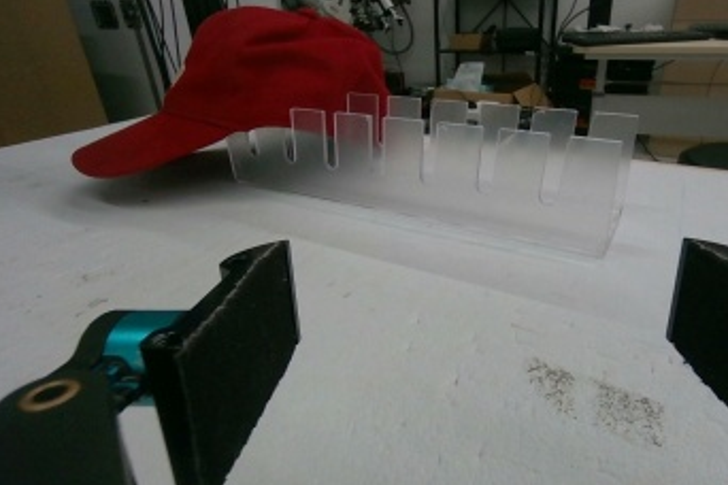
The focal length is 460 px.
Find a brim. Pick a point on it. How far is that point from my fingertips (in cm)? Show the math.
Where the fingertips would meet: at (469, 282), depth ≈ 11.2 cm
Brim: at (160, 139), depth ≈ 33.5 cm
Ahead = object depth - fingertip depth = 33.5 - 11.2 = 22.3 cm
Right of the fingertips ≈ -20.8 cm
Down from the fingertips ≈ -8.8 cm
Distance = √(ahead² + right² + down²) = √(22.3² + (-20.8)² + (-8.8)²) = 31.7 cm
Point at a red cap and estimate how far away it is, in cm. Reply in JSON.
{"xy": [275, 60], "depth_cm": 34.0}
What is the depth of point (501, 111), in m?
0.306
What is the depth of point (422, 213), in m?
0.303
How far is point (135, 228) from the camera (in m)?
0.311
